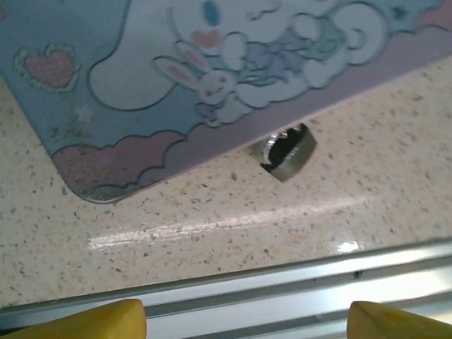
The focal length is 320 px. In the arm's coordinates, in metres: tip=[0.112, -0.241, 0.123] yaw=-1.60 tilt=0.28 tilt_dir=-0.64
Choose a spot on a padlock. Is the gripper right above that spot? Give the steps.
Padlock: at (287, 153)
Where the gripper would land: (217, 210)
Offset right in the image ≈ 0.037 m
Offset up in the image ≈ 0.038 m
Image right, in the arm's axes = (cos(yaw), sin(yaw)) = (cos(-1.60), sin(-1.60)) = (-0.029, -1.000)
Image up, in the arm's axes = (-sin(yaw), cos(yaw)) = (1.000, -0.029)
Move = offset right · image right + offset up · image up = 0.037 · (-0.029, -1.000) + 0.038 · (1.000, -0.029) = (0.037, -0.038) m
Goal = tip + move = (0.112, -0.241) + (0.037, -0.038) = (0.149, -0.279) m
Distance to move = √(0.037² + (-0.038)²) = 0.053 m
Lined up (within 0.02 m)? 0.053 ≥ 0.02, so no
